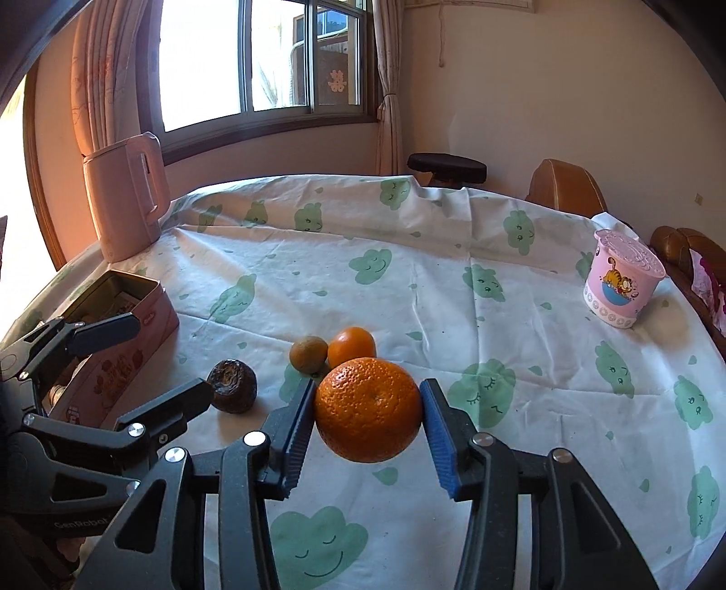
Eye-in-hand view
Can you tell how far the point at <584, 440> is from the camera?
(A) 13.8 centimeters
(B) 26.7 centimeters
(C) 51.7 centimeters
(A)
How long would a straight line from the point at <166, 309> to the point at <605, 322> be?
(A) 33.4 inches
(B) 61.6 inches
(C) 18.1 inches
(C)
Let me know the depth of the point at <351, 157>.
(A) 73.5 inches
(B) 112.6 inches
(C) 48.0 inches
(A)
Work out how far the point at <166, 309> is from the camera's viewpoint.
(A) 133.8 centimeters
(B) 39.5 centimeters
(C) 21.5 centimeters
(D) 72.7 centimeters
(C)
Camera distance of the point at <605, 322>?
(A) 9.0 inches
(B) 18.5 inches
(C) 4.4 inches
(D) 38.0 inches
(A)
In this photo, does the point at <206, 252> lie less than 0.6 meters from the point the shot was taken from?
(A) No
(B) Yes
(B)
